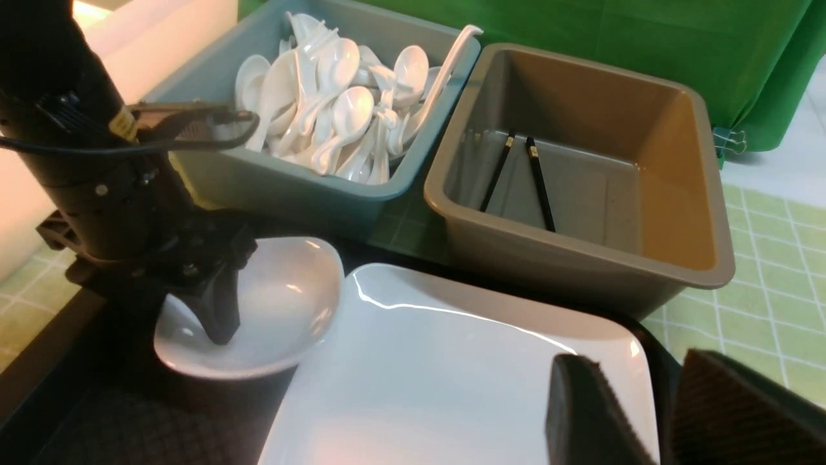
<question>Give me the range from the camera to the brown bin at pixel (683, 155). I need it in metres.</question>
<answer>0.558 m.</answer>
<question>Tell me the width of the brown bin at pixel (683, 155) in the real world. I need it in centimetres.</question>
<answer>23.2 cm.</answer>
